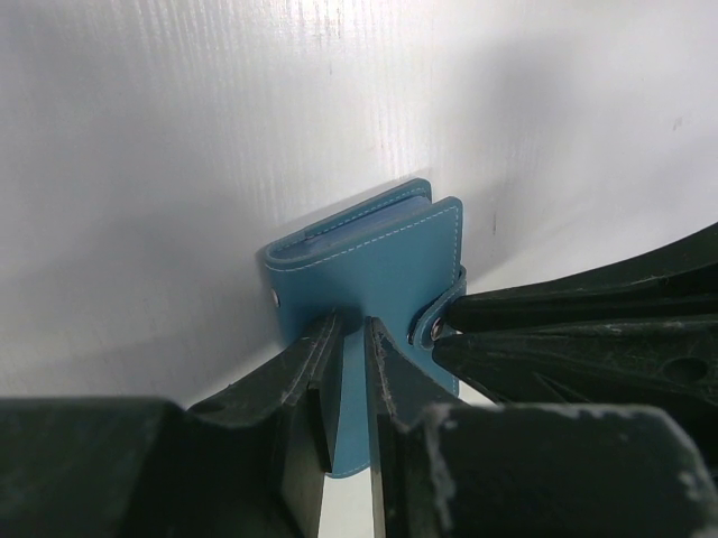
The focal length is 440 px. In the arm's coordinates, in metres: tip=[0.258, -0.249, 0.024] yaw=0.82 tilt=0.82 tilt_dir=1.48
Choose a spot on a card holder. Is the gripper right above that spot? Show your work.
Card holder: at (383, 258)
Where the gripper would land: (335, 315)
Gap right in the picture: about 0.019 m
Gap up in the picture: about 0.018 m
Picture right, in the arm's axes = (cos(yaw), sin(yaw)) = (cos(0.82), sin(0.82)) = (0.682, 0.731)
Picture up, in the arm's axes = (-sin(yaw), cos(yaw)) = (-0.731, 0.682)
Move = gap right * picture right + gap up * picture up = 0.019 * (0.682, 0.731) + 0.018 * (-0.731, 0.682) = (0.000, 0.026) m
New position = tip + move = (0.258, -0.249) + (0.000, 0.026) = (0.258, -0.223) m
Distance to move = sqrt(0.000^2 + 0.026^2) = 0.026 m
Lined up (within 0.02 m)? 0.026 >= 0.02, so no
